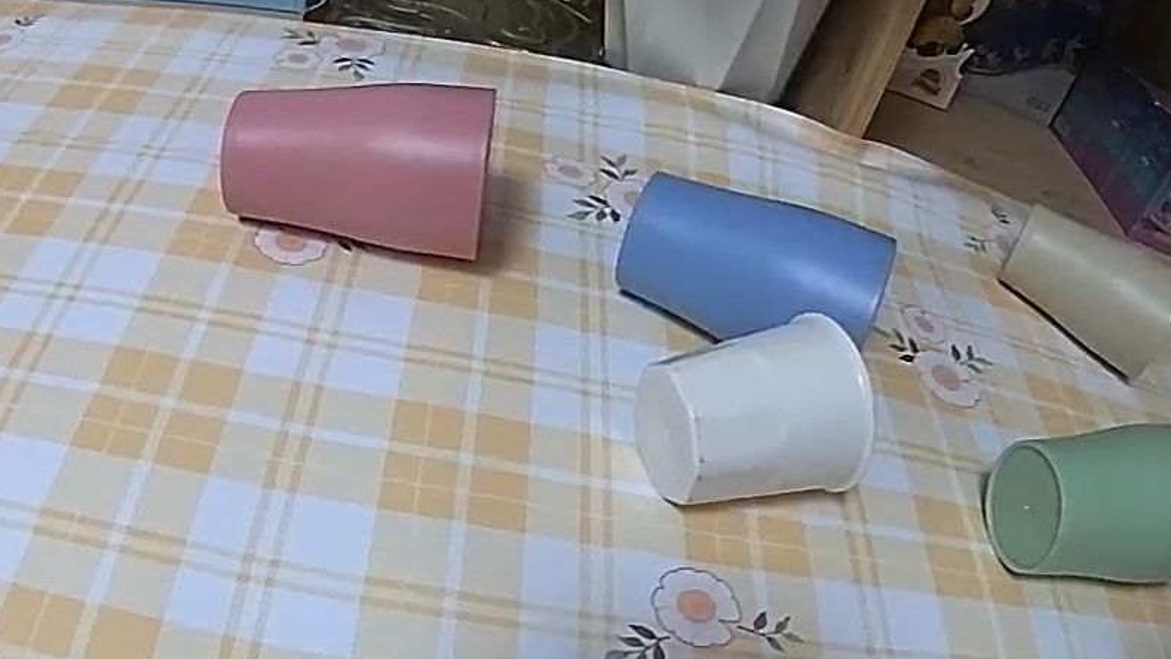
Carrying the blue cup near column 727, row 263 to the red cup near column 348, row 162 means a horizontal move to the left in the frame.
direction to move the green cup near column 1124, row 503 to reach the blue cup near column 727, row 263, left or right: left
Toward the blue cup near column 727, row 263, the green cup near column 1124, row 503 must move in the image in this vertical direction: up.
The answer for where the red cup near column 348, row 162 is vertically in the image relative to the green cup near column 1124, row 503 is up.
